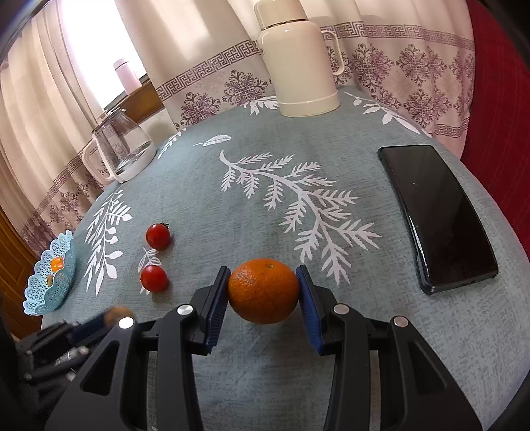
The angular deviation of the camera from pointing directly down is 47 degrees.
